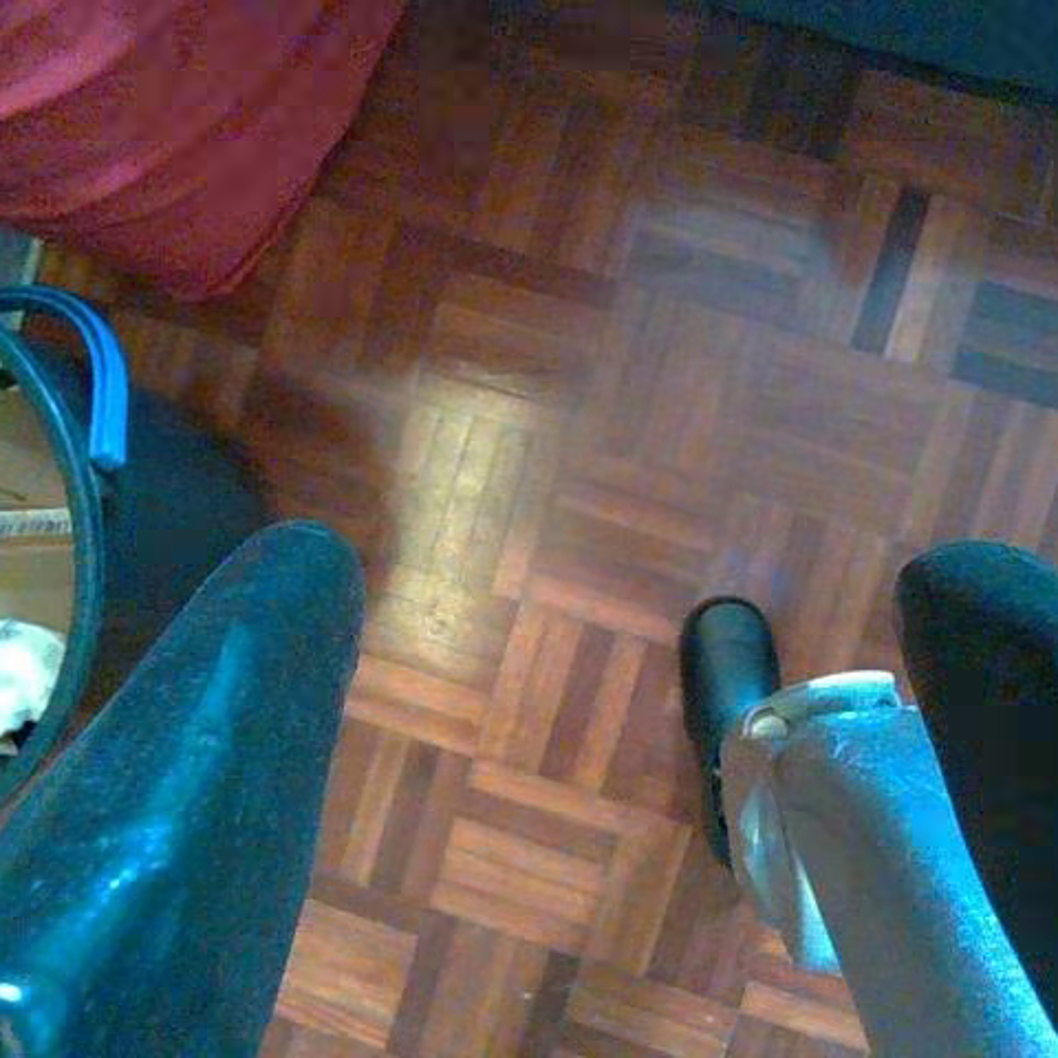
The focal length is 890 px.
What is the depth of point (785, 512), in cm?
64.3
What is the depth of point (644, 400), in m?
0.648
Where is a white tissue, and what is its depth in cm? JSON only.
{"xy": [9, 660], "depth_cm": 50.0}
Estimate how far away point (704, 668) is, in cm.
61.2
